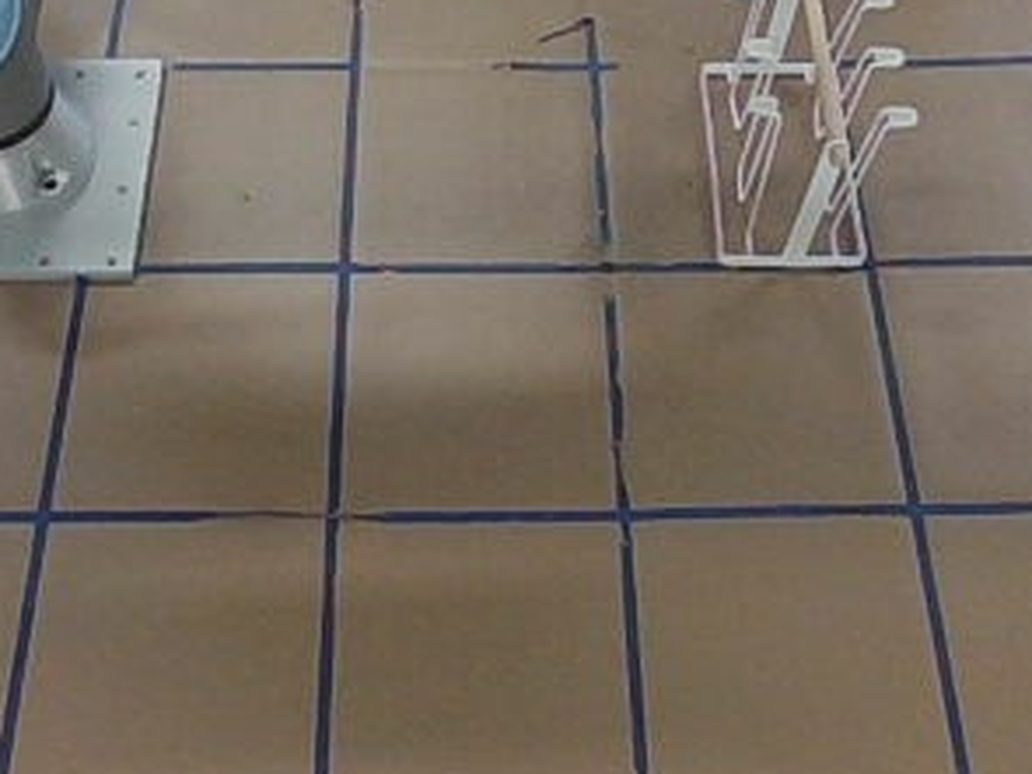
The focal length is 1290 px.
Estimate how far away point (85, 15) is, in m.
1.336
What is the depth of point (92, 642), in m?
1.012
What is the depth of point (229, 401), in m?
1.118
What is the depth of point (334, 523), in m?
1.058
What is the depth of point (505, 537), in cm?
105.5
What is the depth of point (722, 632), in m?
1.011
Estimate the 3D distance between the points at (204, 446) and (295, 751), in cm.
26.6
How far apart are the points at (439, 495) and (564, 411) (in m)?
0.133
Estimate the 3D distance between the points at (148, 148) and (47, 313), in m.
0.191
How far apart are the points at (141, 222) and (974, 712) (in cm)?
82.1
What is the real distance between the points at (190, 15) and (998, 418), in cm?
87.2
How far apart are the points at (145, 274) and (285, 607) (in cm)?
34.7
